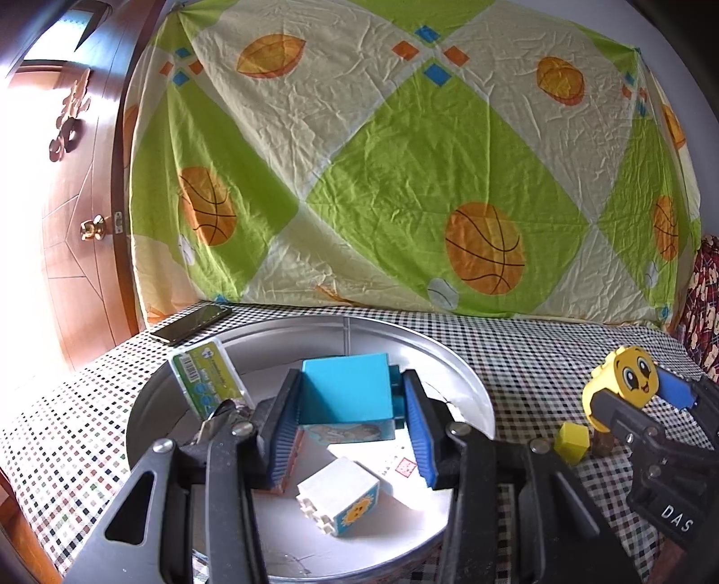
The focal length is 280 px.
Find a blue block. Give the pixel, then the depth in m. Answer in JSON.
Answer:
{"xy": [346, 391], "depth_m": 0.107}

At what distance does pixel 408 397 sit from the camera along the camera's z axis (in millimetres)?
101

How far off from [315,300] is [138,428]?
396 millimetres

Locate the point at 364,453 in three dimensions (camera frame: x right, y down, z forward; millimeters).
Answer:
(8, 96, 163)

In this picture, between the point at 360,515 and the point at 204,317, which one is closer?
the point at 360,515

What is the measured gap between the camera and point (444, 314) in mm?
490

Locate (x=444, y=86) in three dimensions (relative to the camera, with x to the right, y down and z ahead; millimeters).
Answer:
(152, -363, 325)

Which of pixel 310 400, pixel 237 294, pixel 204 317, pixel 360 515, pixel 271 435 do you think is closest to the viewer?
pixel 271 435

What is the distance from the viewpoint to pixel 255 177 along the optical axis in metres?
0.434

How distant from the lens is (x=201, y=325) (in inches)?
16.37

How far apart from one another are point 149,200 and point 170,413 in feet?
1.646

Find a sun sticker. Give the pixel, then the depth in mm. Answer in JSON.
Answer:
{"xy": [358, 511], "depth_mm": 132}

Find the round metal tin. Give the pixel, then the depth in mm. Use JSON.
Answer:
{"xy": [477, 395], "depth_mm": 176}

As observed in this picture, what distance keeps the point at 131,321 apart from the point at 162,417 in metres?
0.552

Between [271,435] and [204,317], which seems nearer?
[271,435]

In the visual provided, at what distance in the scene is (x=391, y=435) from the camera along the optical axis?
0.111 metres

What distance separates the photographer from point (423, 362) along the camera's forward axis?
0.260 metres

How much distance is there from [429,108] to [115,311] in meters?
0.845

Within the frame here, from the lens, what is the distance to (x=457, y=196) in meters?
0.390

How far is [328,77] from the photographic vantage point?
343 millimetres

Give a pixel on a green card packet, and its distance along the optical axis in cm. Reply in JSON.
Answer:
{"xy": [207, 378], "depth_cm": 19.8}
